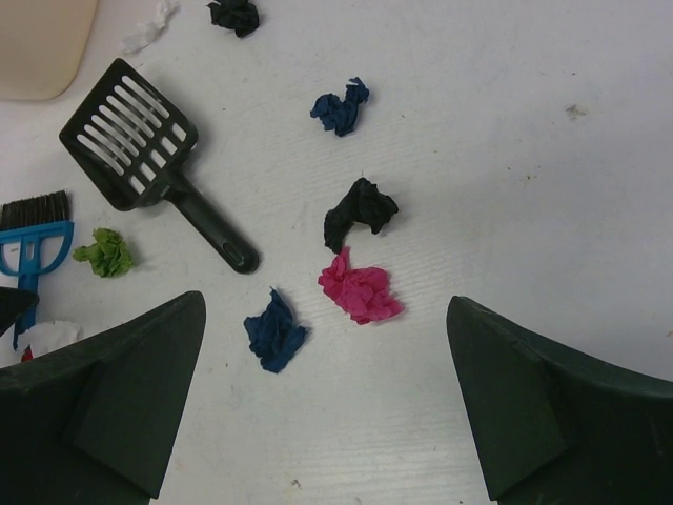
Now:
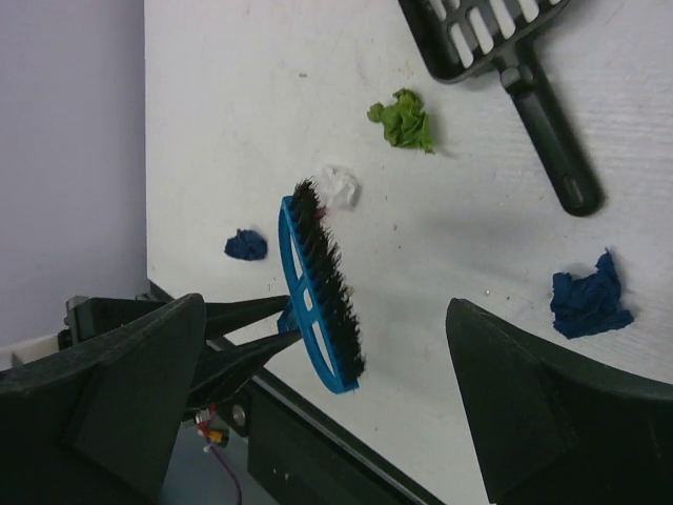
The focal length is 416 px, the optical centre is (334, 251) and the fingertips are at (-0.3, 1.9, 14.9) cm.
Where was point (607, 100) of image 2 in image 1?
[238, 194]
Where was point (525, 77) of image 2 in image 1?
[175, 187]
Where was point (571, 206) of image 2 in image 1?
[238, 266]
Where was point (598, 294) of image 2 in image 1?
[273, 319]
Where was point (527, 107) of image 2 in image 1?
[186, 209]
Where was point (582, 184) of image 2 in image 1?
[238, 248]
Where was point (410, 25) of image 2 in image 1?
[95, 182]
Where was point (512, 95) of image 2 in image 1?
[175, 203]
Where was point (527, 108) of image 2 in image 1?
[186, 209]
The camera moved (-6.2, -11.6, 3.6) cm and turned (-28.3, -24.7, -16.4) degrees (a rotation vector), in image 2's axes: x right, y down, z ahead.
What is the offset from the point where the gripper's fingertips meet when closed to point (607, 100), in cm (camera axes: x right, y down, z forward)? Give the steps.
In image 1: (238, 194)
Lens distortion: small
With the camera's turn undone = (238, 194) rotated by (28.3, 24.7, 16.4) degrees = (482, -58)
Disparity in y = -58 - 100 = -158 px
Pixels from centre = -58 - 251 = -309 px
Depth = (focal length * move down - pixels from centre * move ahead) / disparity = (416 * (-11.6) - (-309) * 3.6) / (-158) = (-4825.6 - (-1112.4)) / (-158) = -3713.2 / (-158) = 23.5 cm
Right of the camera ≈ 15.7 cm
Down from the camera ≈ -8.6 cm
From the fingertips = (right, down, depth) - fingertips = (15.7, -8.6, 23.5) - (-0.3, 1.9, 14.9) = (16.0, -10.5, 8.6) cm
Would closing now pinch that exact spot? no
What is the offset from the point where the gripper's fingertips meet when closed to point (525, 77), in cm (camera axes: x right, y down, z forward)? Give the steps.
In image 1: (175, 187)
Lens distortion: small
With the camera's turn undone = (175, 187) rotated by (28.3, 24.7, 16.4) degrees = (410, -77)
Disparity in y = -77 - 77 = -154 px
Pixels from centre = -77 - 251 = -328 px
Depth = (focal length * move down - pixels from centre * move ahead) / disparity = (416 * (-11.6) - (-328) * 3.6) / (-154) = (-4825.6 - (-1180.8)) / (-154) = -3644.8 / (-154) = 23.7 cm
Right of the camera = (x - centre x) * depth / focal length = (525 - 334) * 23.7 / 416 = 10.9 cm
Down from the camera = (y - centre y) * depth / focal length = (77 - 251) * 23.7 / 416 = -9.9 cm
From the fingertips = (right, down, depth) - fingertips = (10.9, -9.9, 23.7) - (-0.3, 1.9, 14.9) = (11.2, -11.8, 8.8) cm
Would closing now pinch that exact spot? no
